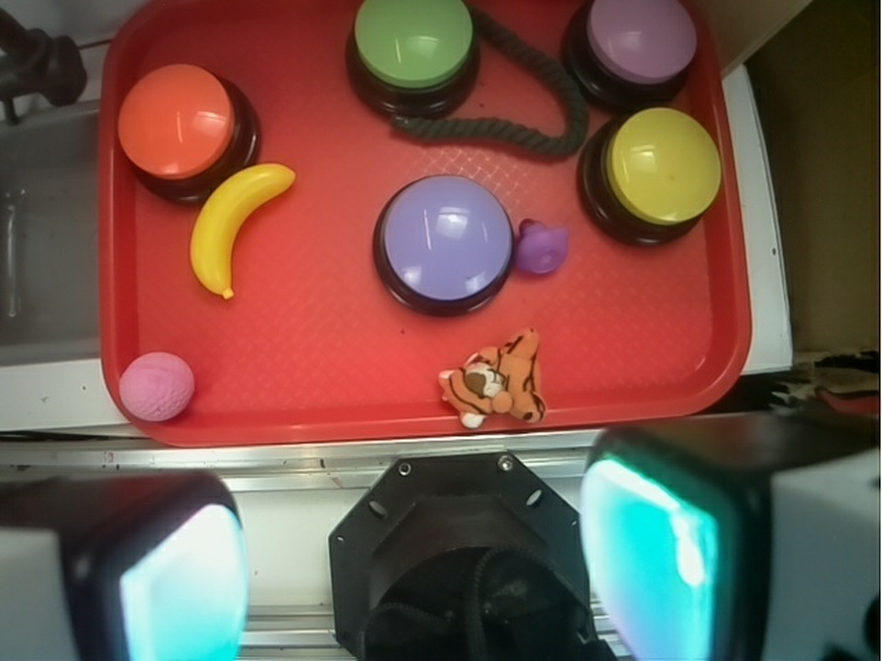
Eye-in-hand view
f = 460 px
How wide does the hand have to open to take the dimpled pink ball at (x=156, y=387)?
Options: 1.2 centimetres | 4.3 centimetres | 0.6 centimetres | 2.2 centimetres
4.3 centimetres
For this image, determine the depth of the pink button at (x=641, y=39).
Options: 55.5 centimetres | 112.2 centimetres | 27.4 centimetres
27.4 centimetres
What's the depth of the red tray at (x=291, y=393) in this frame?
Options: 29.1 centimetres | 176.9 centimetres | 96.9 centimetres | 53.1 centimetres
29.1 centimetres
